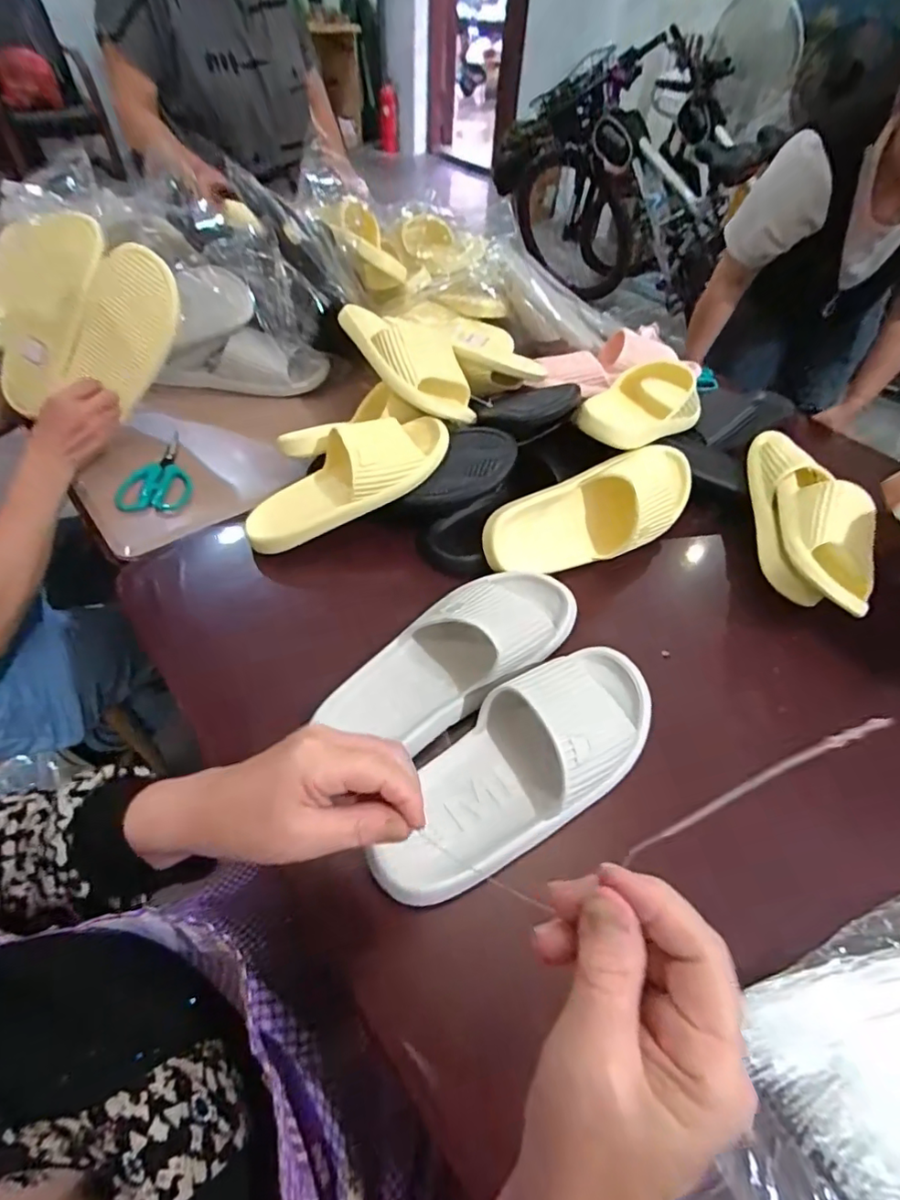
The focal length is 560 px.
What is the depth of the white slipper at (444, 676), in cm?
52.6
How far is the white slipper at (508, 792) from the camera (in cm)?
45.8
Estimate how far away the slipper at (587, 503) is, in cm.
62.7
